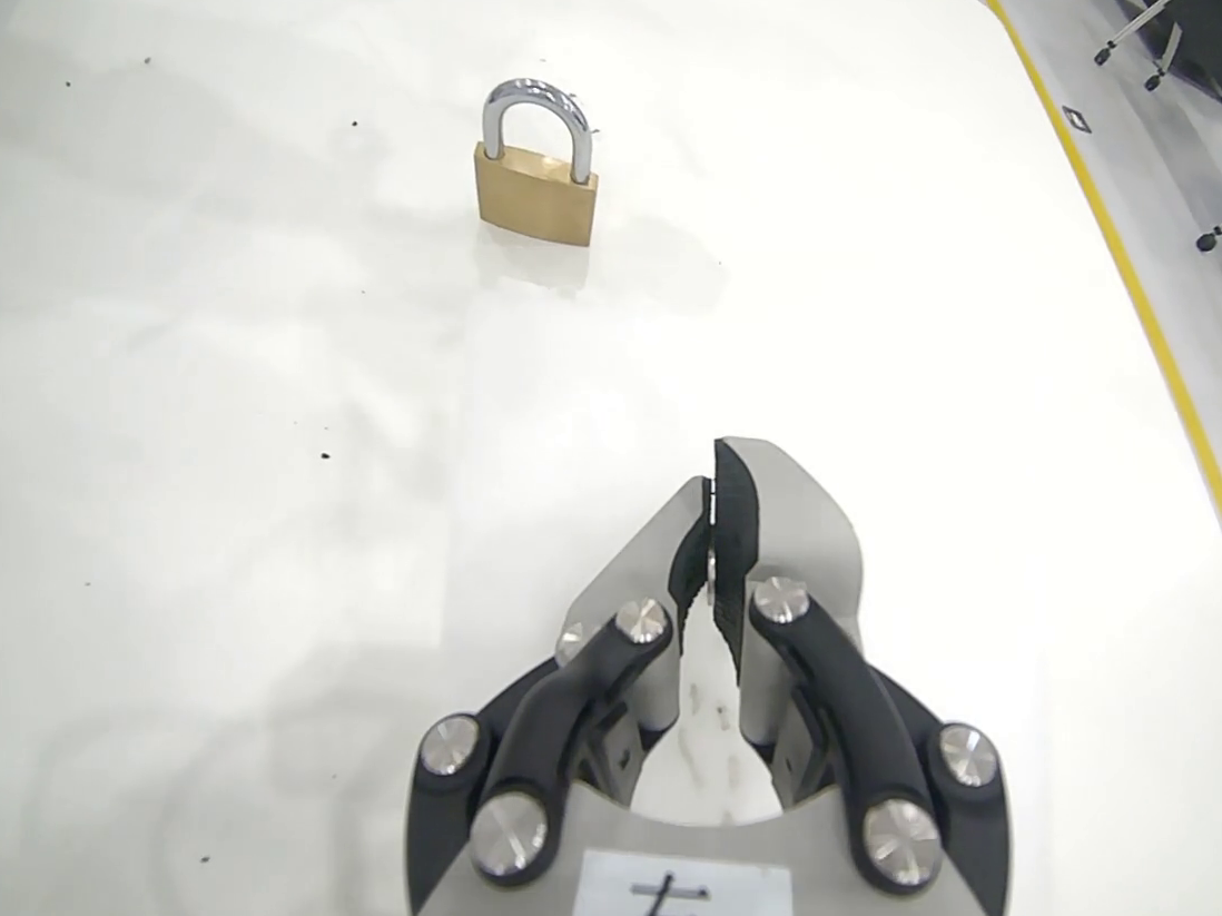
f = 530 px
Estimate the camera's range to the brass padlock at pixel (528, 193). In cm, please. Roughly is fine. Reply in plain English.
=> About 20 centimetres.
Compared to 3 centimetres, is the brass padlock at pixel (528, 193) wider? Answer yes or no.
=> yes
